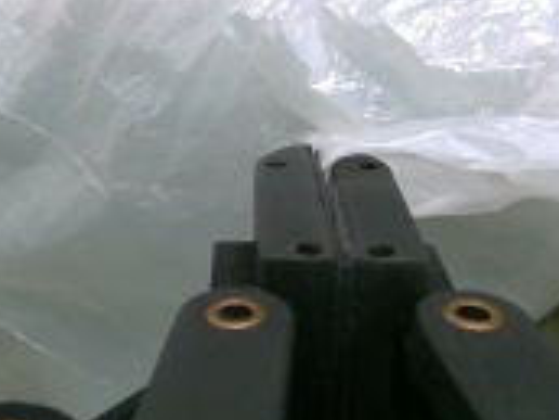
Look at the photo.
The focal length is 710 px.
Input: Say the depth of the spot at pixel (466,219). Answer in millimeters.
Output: The spot at pixel (466,219) sits about 133 millimeters away.
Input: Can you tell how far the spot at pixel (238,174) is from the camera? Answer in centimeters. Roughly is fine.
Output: 15 centimeters.
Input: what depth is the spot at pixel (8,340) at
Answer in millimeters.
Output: It's 173 millimeters away.
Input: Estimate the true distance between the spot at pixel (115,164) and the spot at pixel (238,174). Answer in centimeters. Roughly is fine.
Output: Straight line: 3 centimeters.
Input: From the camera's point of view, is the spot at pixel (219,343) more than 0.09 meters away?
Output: No
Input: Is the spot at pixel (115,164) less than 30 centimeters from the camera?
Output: Yes
